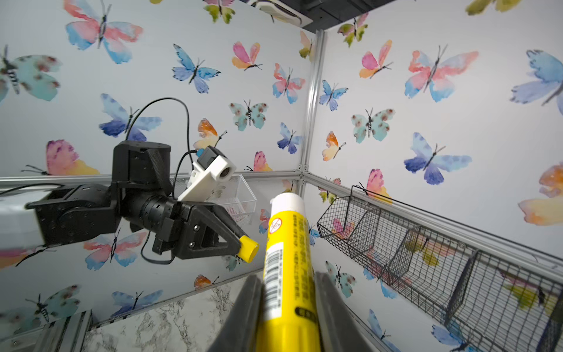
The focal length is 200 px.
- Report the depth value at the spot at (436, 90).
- around 0.498 meters
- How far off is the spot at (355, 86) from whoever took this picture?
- around 0.687 meters
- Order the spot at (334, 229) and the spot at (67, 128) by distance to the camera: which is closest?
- the spot at (67, 128)
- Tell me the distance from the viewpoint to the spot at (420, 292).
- around 0.519 meters
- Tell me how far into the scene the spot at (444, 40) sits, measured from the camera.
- around 0.483 meters
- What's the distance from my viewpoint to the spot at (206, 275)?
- around 0.778 meters
